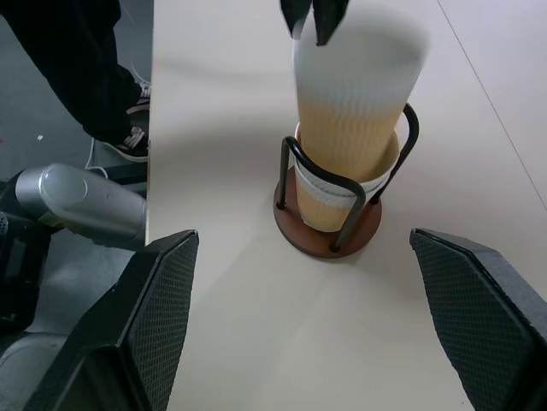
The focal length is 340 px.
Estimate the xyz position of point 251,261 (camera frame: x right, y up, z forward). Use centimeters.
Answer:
(-1.6, -5.1, 30.8)

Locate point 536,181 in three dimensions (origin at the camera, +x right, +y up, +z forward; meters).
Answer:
(0.284, 0.025, 0.354)

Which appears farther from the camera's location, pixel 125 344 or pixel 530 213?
pixel 530 213

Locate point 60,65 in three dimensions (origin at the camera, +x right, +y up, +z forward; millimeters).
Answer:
(-513, 344, 817)

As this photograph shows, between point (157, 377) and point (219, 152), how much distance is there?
12.02 inches

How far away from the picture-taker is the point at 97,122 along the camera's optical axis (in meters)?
1.00

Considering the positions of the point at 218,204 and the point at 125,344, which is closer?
the point at 125,344

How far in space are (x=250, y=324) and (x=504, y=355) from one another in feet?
0.79

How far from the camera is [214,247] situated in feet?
1.02

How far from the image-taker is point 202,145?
0.36 meters

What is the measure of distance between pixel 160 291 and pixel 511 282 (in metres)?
0.07

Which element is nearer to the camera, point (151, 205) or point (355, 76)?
point (355, 76)

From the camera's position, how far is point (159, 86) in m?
0.40

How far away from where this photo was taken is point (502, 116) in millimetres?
393

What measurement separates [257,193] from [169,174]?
0.09 m

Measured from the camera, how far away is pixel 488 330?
0.220 ft

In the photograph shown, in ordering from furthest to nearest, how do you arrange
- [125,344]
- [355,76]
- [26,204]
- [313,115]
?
[26,204] → [313,115] → [355,76] → [125,344]

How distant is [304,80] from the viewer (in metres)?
0.18

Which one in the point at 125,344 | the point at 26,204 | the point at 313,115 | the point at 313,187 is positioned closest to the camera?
the point at 125,344

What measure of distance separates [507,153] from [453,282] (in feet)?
1.22

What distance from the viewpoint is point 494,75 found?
42.1 cm

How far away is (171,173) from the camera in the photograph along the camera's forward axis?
1.135 ft

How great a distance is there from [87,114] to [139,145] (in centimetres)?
18.7
